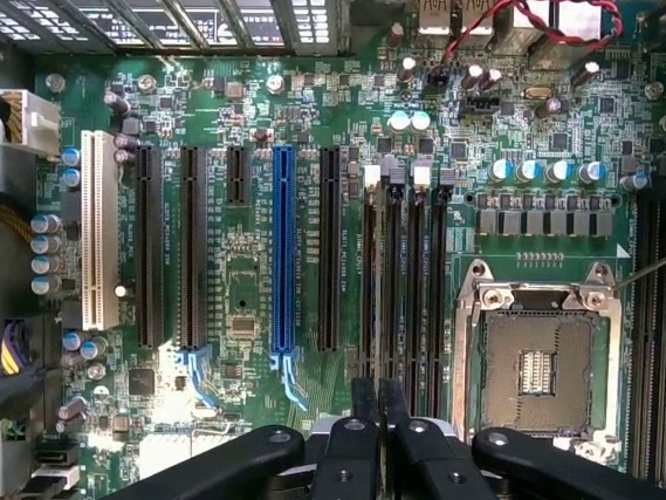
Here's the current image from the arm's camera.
Operator: Estimate the camera's range to the open CPU socket at (x=539, y=364). Measure in mm.
Robot: Around 208 mm.
Operator: What's the depth of the spot at pixel (x=27, y=247) in this frame, in mm?
Robot: The camera is 214 mm from the spot at pixel (x=27, y=247).
Operator: Less than 90 mm between the lens and the spot at pixel (x=165, y=86)?
Robot: No
Operator: I'm checking: the spot at pixel (x=35, y=272) further than 90 mm from the camera?
Robot: Yes
Operator: From where this photo was taken, how far away is the spot at pixel (x=129, y=66), in mm?
Robot: It's 213 mm away.
